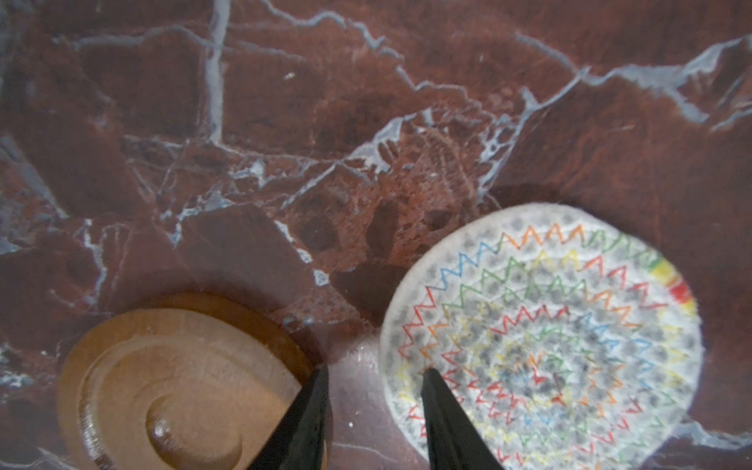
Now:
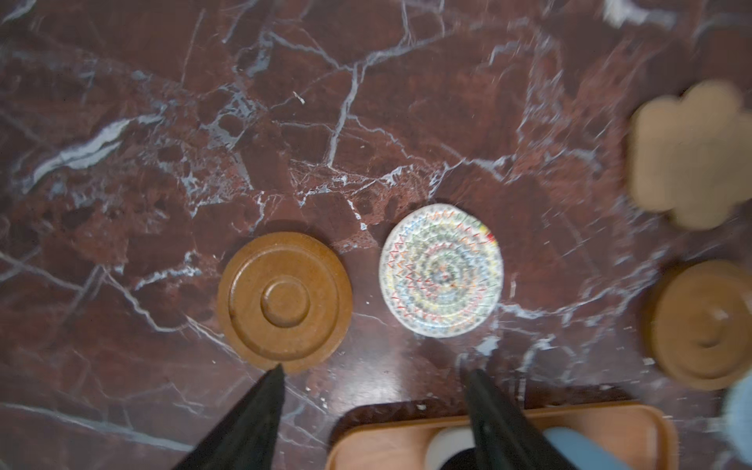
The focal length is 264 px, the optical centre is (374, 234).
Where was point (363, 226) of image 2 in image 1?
[321, 277]
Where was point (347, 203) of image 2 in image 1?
[277, 229]
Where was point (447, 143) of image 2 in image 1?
[532, 28]
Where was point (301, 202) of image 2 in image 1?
[173, 236]
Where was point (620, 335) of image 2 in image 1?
out of view
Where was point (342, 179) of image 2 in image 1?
[253, 170]
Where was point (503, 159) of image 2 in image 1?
[715, 54]
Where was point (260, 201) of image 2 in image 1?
[90, 241]
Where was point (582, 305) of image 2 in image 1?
out of view
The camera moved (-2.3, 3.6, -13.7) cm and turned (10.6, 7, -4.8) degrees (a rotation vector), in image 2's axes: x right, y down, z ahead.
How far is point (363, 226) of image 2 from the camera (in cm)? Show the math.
Match in image 1: (321, 277)
Lens distortion: small
With the camera's turn undone = (321, 277) rotated by (-10.6, -7, 4.8) degrees = (277, 325)
Parallax in y = 325 - 226 = 99 px
Pixels from centre = 325 - 234 = 91 px
Depth = (focal length · move down - pixels from centre · move ahead) / parallax = (264 · 3.6 - 91 · (-13.7)) / 99 = (950.4 - (-1246.7)) / 99 = 2197.1 / 99 = 22.2 cm
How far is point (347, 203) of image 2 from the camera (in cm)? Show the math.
Match in image 1: (277, 229)
Lens distortion: small
With the camera's turn undone = (277, 229) rotated by (-10.6, -7, 4.8) degrees = (236, 269)
Parallax in x = 236 - 347 = -111 px
Pixels from centre = 236 - 374 = -138 px
Depth = (focal length · move right - pixels from centre · move ahead) / parallax = (264 · (-2.3) - (-138) · (-13.7)) / (-111) = (-607.2 - 1890.6) / (-111) = -2497.8 / (-111) = 22.5 cm
